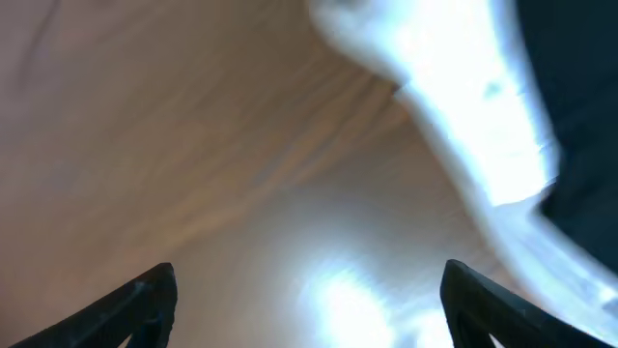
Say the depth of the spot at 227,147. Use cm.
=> 30.0 centimeters from the camera.
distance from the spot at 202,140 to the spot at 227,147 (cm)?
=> About 2.7 centimeters.
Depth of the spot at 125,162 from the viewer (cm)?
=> Roughly 32.2 centimeters from the viewpoint.
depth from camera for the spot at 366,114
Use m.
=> Estimated at 0.274 meters.
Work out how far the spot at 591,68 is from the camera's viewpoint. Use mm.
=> The depth is 229 millimeters.
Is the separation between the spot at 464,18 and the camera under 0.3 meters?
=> Yes.
